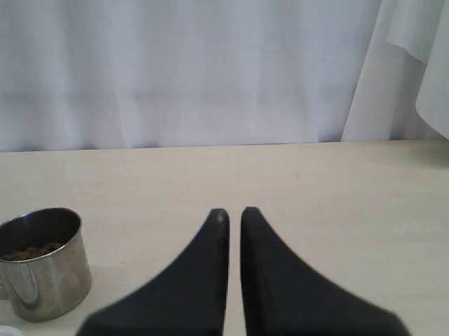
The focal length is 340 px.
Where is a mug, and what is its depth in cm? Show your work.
Pixel: (44, 286)
Opposite edges: (33, 211), (51, 318)
Size in pixels = sqrt((51 - 33)^2 + (318 - 211)^2) = 109 px
Real size: about 10.9 cm
Depth = focal length * real size / size in pixels = 340 * 10.9 / 109 = 34.0 cm
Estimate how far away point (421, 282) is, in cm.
38.5
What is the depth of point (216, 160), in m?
0.653
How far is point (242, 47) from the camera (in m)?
0.629
